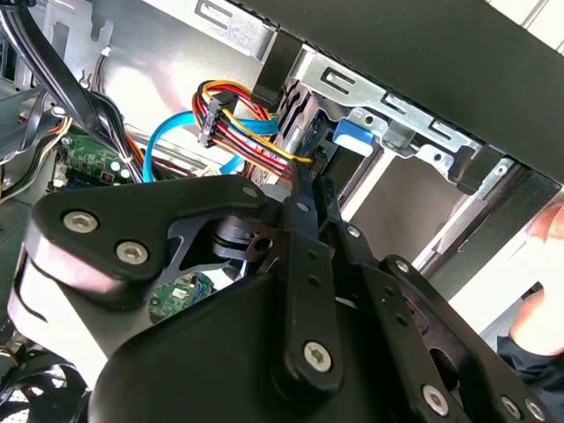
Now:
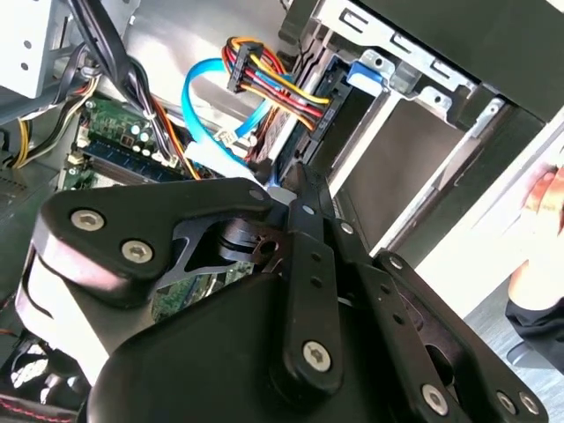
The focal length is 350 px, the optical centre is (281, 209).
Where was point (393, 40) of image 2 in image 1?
[384, 100]
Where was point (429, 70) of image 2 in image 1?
[427, 130]
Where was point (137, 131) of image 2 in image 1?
[117, 168]
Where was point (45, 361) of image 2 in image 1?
[26, 411]
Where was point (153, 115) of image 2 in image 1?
[129, 158]
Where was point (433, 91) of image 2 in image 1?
[432, 148]
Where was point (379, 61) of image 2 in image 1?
[369, 118]
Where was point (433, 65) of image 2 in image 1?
[431, 126]
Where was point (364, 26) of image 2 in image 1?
[350, 86]
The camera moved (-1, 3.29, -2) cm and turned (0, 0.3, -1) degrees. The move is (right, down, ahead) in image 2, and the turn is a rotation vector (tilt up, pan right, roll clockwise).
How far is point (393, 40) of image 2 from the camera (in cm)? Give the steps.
Same point in image 1: (384, 100)
Lens distortion: small
Without the rotation = (384, 100) rotated by (0, -0.3, 1) degrees = (384, 102)
Disparity in y = 102 - 40 = 62 px
Pixels from centre = 102 - 209 = -107 px
Depth = (focal length × move down - pixels from centre × move ahead) / disparity = (350 × 3.29 - (-107) × (-2)) / 62 = (1151.5 - 214) / 62 = 937.5 / 62 = 15.1 cm
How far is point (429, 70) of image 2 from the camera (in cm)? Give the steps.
Same point in image 1: (427, 130)
Lens distortion: small
Without the rotation = (427, 130) rotated by (0, -0.3, 1) degrees = (426, 133)
Disparity in y = 133 - 70 = 63 px
Pixels from centre = 133 - 209 = -76 px
Depth = (focal length × move down - pixels from centre × move ahead) / disparity = (350 × 3.29 - (-76) × (-2)) / 63 = (1151.5 - 152) / 63 = 999.5 / 63 = 15.9 cm
